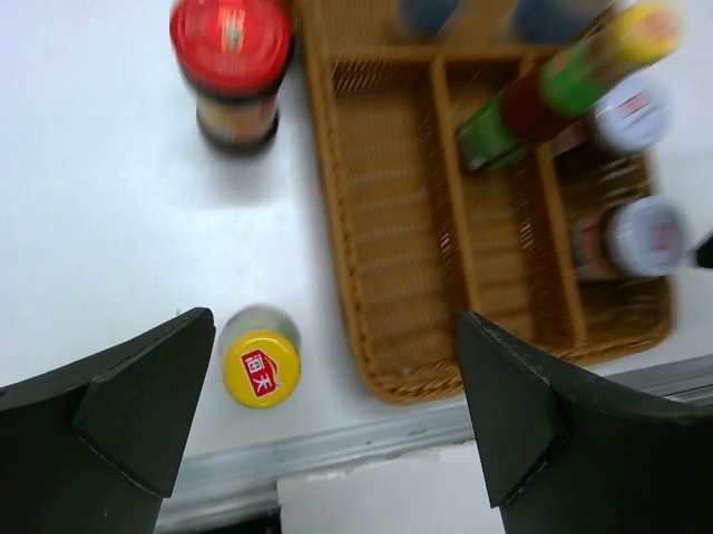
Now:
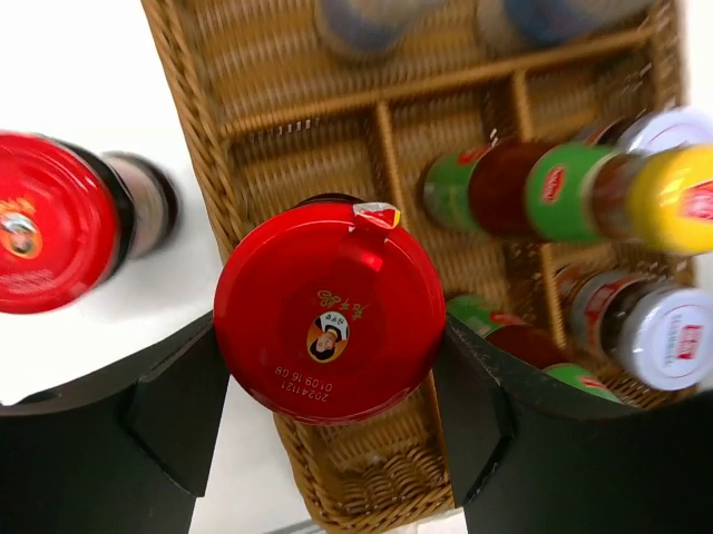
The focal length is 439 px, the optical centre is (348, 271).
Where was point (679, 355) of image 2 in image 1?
[655, 246]
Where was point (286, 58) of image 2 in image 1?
[366, 42]
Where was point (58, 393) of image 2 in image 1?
on the gripper
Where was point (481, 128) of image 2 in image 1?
hidden
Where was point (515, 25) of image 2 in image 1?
[523, 31]
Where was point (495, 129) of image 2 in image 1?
hidden
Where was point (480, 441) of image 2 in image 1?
on the gripper
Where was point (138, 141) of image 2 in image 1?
hidden
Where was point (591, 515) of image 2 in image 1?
on the gripper
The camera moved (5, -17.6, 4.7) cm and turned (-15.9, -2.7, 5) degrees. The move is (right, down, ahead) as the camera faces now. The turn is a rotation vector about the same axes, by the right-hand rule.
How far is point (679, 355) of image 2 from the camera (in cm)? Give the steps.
Same point in image 1: (655, 246)
Lens distortion: small
With the camera's turn undone = (655, 246) rotated by (15.9, 2.7, -5) degrees = (700, 84)
Parallax in y = 84 - 355 = -271 px
Pixels from centre = 84 - 271 = -187 px
Depth = (focal length · move down - pixels from centre · move ahead) / parallax = (439 · (-17.6) - (-187) · 4.7) / (-271) = (-7726.4 - (-878.9)) / (-271) = -6847.5 / (-271) = 25.3 cm
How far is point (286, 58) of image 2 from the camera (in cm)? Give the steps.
Same point in image 1: (366, 42)
Lens distortion: small
With the camera's turn undone = (366, 42) rotated by (15.9, 2.7, -5) degrees = (362, -148)
Parallax in y = -148 - 58 = -206 px
Pixels from centre = -148 - 271 = -419 px
Depth = (focal length · move down - pixels from centre · move ahead) / parallax = (439 · (-17.6) - (-419) · 4.7) / (-206) = (-7726.4 - (-1969.3)) / (-206) = -5757.1 / (-206) = 27.9 cm
